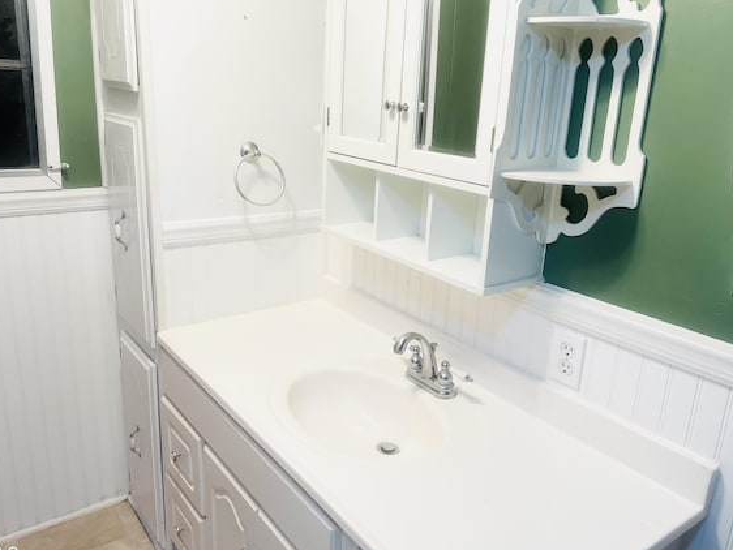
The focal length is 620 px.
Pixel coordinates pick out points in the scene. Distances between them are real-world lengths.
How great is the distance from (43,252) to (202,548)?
1000mm

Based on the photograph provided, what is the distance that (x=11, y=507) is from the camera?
203 centimetres

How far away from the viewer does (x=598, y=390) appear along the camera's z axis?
1.23m

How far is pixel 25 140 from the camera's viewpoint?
1.82 m

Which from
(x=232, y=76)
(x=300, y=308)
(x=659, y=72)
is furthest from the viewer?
(x=300, y=308)

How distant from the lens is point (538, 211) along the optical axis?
1247 millimetres

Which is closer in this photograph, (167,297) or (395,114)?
(395,114)

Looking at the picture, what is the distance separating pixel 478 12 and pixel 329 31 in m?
0.46

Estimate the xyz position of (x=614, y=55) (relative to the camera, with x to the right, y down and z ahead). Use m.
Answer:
(0.45, -0.40, 1.12)

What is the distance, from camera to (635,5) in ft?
3.52

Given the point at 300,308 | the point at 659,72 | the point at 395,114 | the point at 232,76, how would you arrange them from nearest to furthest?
the point at 659,72
the point at 395,114
the point at 232,76
the point at 300,308

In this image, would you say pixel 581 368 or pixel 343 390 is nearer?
pixel 581 368

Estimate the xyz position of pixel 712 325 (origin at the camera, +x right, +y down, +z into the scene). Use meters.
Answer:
(0.59, 0.09, 1.06)

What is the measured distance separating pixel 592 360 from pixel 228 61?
1.14m

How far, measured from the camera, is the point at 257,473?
1282mm

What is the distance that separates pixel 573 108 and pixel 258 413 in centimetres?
89

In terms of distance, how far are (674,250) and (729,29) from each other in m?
0.36

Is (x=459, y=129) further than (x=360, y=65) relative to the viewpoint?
No

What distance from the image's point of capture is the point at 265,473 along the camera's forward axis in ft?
4.09

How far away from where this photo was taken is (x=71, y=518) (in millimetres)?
2151

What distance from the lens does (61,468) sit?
6.85 feet

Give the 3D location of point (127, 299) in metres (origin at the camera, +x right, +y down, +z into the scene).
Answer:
(-0.74, 0.07, 1.88)

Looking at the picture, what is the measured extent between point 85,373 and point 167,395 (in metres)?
0.48
